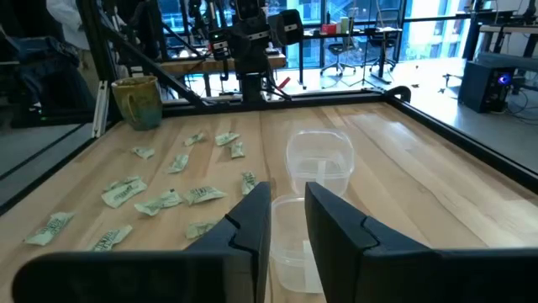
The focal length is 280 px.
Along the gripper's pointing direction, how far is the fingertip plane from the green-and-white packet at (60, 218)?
About 20.4cm

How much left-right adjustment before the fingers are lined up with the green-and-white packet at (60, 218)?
Left by 28.1cm

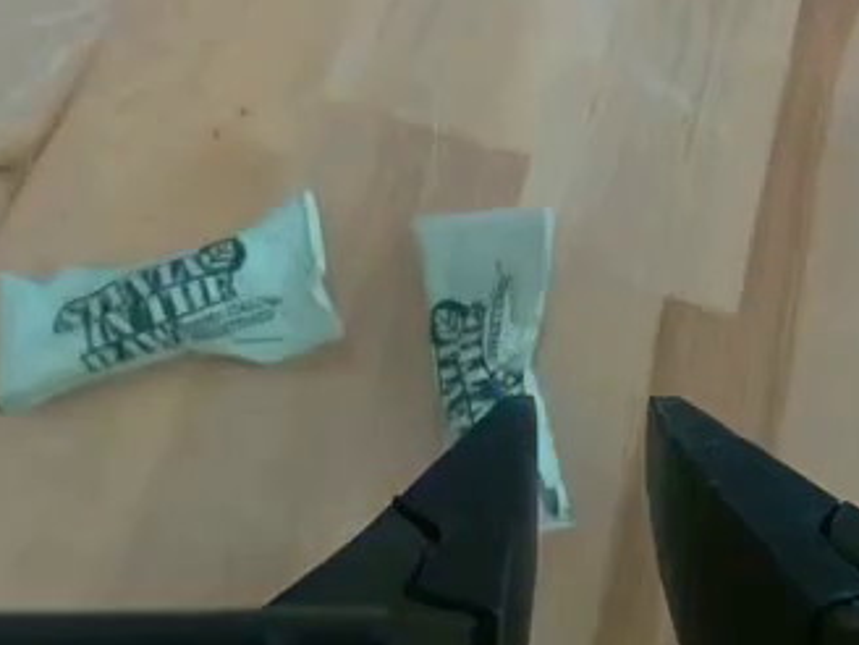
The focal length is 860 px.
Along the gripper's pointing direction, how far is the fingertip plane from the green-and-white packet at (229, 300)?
About 3.5cm

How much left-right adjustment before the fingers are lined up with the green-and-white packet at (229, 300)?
Left by 6.0cm

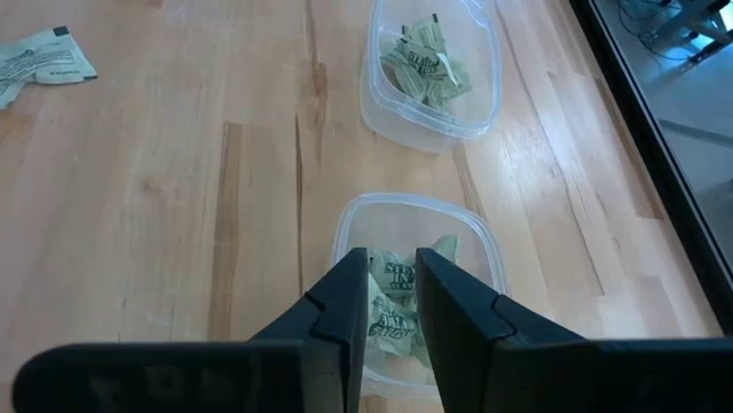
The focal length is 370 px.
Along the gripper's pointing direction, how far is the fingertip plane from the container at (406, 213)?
About 7.2cm

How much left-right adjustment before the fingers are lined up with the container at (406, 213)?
Right by 1.0cm

